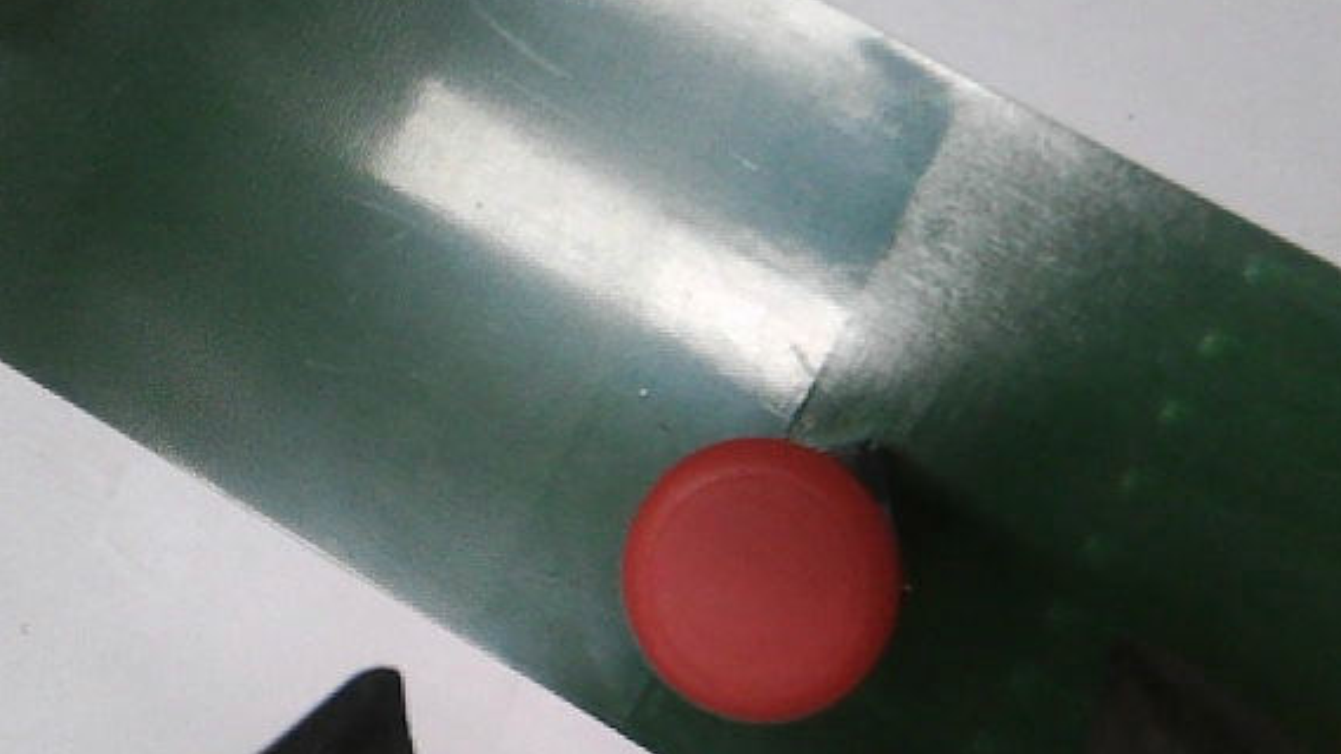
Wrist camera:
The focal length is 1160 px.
What's the range from the camera to the red button at [764, 580]? Give it in cm. No need to be exact. Leave out the unit.

12

Give me the width of the red button at [764, 580], please. Give it in cm. No need to be exact. Leave out the unit.

3

